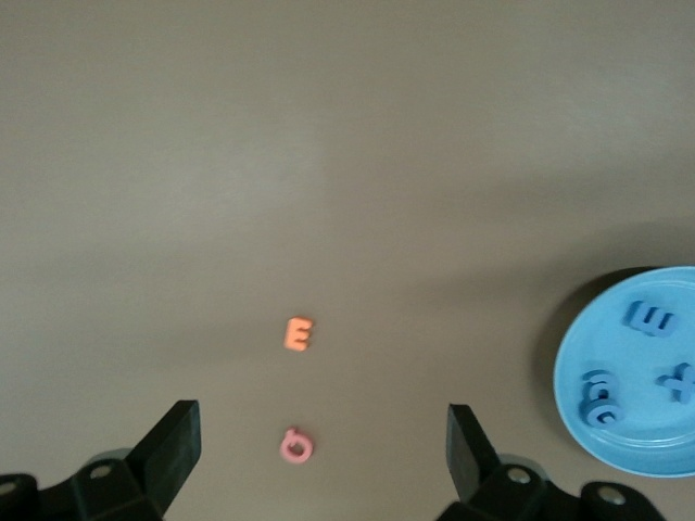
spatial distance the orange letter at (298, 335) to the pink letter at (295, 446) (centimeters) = 13
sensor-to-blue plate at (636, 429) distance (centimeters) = 40
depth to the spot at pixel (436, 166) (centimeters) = 38
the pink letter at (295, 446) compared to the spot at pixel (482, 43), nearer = spot at pixel (482, 43)
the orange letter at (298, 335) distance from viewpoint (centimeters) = 41
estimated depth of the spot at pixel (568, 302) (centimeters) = 39
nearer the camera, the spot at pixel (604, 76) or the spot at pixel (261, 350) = spot at pixel (604, 76)
